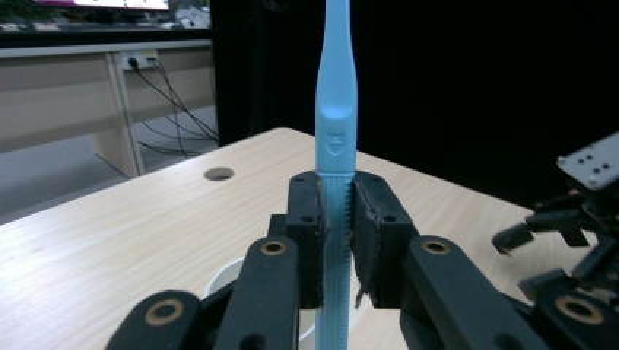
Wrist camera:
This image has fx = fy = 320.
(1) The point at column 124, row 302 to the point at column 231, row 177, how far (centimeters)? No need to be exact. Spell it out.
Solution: twenty-six centimetres
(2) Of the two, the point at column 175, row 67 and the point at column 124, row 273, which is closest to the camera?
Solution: the point at column 124, row 273
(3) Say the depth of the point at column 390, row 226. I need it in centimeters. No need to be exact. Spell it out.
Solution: eight centimetres
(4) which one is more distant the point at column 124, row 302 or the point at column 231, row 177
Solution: the point at column 231, row 177
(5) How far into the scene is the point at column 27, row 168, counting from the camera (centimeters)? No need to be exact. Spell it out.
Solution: one hundred sixty-two centimetres
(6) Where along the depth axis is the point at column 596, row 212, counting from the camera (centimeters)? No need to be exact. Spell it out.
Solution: twenty-nine centimetres
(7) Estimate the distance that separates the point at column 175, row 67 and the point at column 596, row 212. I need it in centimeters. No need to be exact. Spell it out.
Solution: one hundred sixty-six centimetres
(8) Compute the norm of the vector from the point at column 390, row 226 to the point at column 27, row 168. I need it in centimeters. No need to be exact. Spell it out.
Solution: two hundred fourteen centimetres
